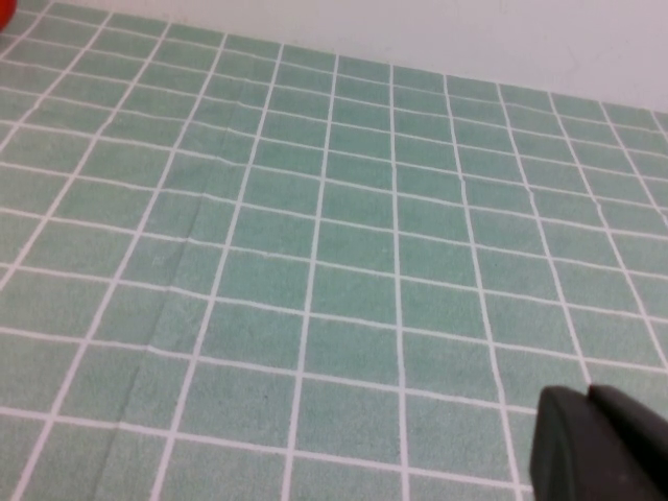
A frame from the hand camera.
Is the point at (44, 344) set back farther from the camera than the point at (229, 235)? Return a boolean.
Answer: false
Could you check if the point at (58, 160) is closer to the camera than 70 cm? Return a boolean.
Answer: true
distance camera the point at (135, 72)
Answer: That's 48.0 cm.
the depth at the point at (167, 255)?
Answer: It's 34.2 cm away.
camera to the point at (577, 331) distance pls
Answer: Approximately 35.6 cm.
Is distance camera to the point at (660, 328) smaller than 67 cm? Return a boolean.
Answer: true
